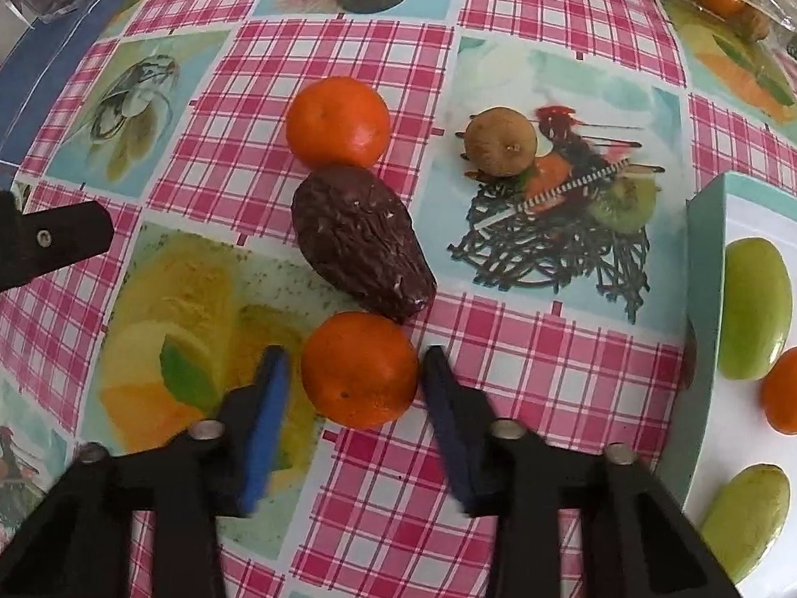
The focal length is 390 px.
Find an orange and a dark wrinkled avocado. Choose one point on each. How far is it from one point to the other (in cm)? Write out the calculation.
Orange: at (358, 363), depth ≈ 10.4 cm
Dark wrinkled avocado: at (354, 227), depth ≈ 11.7 cm
Gap in the image plane ≈ 3.8 cm
Depth gap = 11.7 - 10.4 = 1.3 cm
Total distance = √(gap in the image plane² + depth gap²) = √(3.8² + 1.3²) = 4.0 cm
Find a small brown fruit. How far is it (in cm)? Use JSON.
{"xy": [500, 140], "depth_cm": 12.4}
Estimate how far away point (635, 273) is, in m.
0.120
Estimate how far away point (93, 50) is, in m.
0.241
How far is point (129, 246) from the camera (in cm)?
16.9
